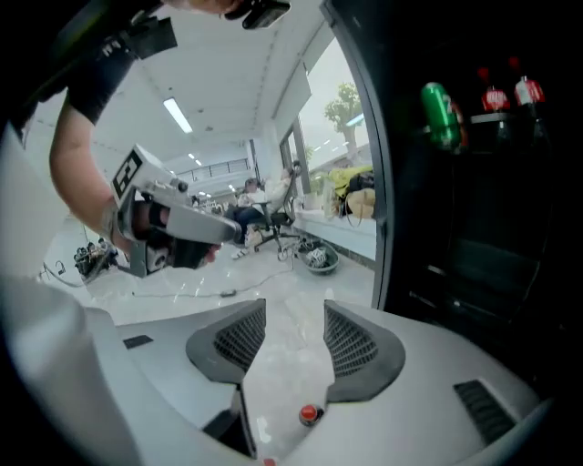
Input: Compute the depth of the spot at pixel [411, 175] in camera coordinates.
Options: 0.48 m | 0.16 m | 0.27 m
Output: 0.16 m
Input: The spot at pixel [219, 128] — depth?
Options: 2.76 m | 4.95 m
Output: 2.76 m
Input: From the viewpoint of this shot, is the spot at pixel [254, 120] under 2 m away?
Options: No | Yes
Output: No
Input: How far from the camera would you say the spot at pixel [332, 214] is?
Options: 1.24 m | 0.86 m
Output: 1.24 m
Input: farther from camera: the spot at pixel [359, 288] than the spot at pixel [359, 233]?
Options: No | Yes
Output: No
